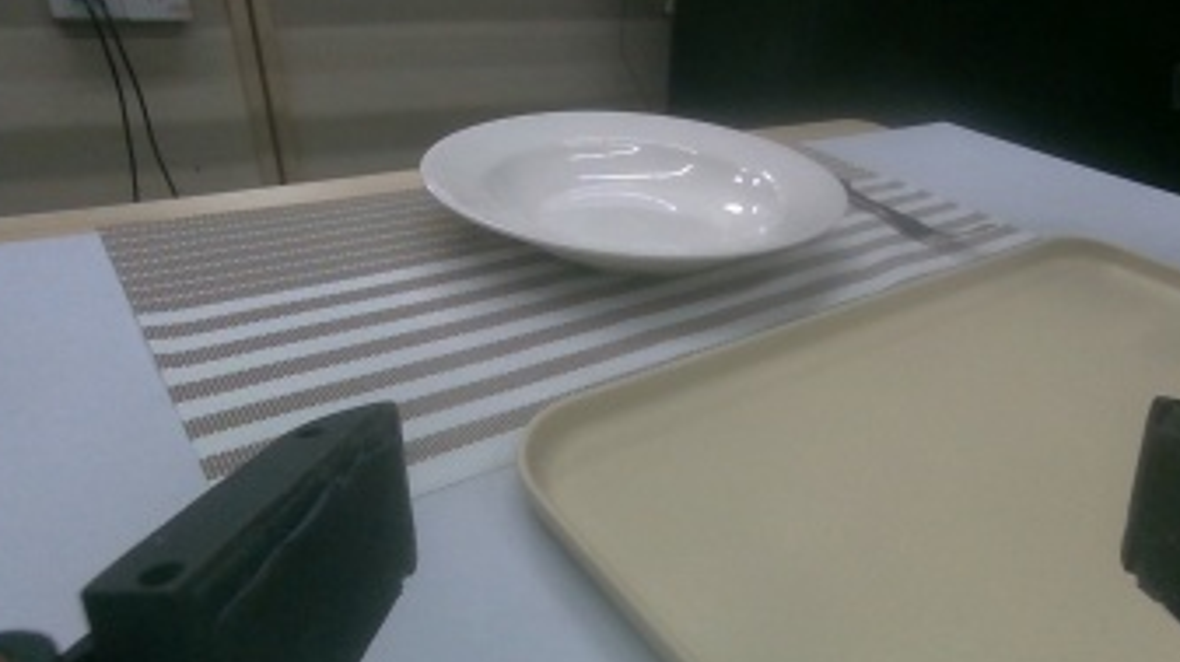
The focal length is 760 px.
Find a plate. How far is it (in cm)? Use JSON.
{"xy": [646, 194], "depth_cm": 43.8}
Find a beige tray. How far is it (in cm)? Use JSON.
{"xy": [835, 495], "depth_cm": 23.7}
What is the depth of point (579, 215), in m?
0.403
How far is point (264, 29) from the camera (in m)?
1.267
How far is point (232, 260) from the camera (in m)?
0.334
